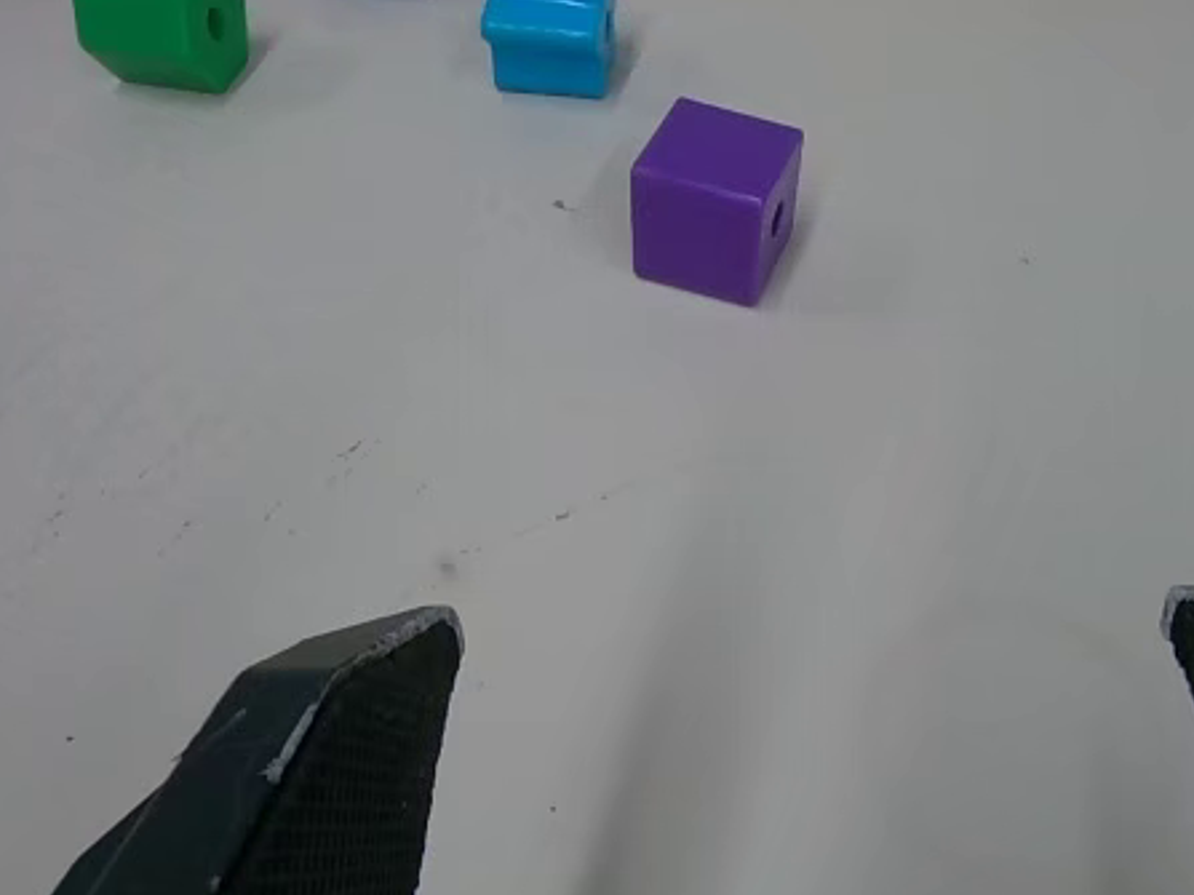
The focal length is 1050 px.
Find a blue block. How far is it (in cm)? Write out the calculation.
Location: (546, 22)
Edge pixels: (485, 16), (612, 28)
Apparent size = sqrt((612 - 485)^2 + (28 - 16)^2) = 128 px
Actual size: about 3.2 cm
Depth = focal length * actual size / apparent size = 1050 * 3.2 / 128 = 26.2 cm
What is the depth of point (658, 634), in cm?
18.6
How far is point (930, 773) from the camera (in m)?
0.173
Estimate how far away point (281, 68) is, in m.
0.277
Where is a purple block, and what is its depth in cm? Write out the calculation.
Location: (719, 169)
Edge pixels: (689, 287), (735, 114)
Apparent size = sqrt((735 - 689)^2 + (287 - 114)^2) = 179 px
Actual size: about 3.8 cm
Depth = focal length * actual size / apparent size = 1050 * 3.8 / 179 = 22.3 cm
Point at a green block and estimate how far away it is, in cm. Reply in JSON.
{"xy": [161, 9], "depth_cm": 25.1}
